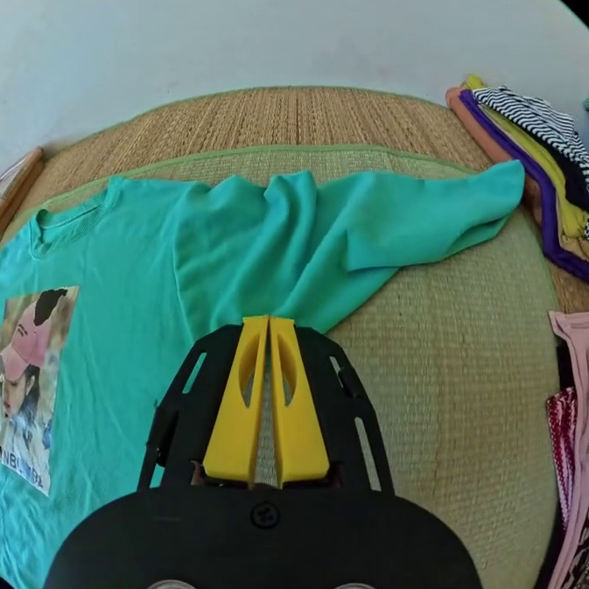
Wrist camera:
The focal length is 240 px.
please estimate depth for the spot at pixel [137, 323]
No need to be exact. 34 centimeters
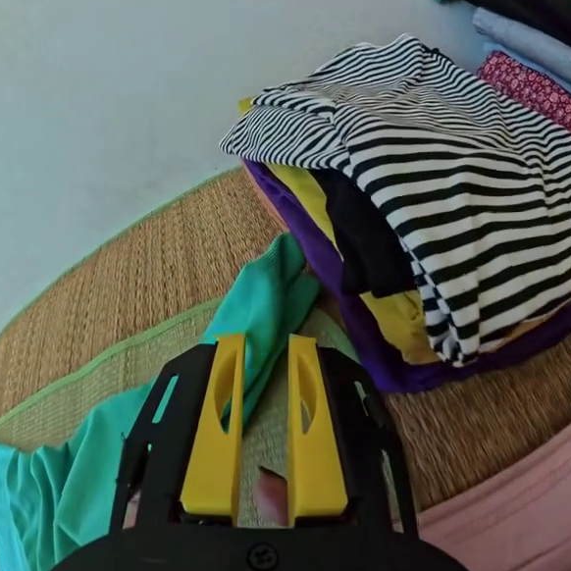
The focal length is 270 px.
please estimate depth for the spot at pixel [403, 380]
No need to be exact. 27 centimeters
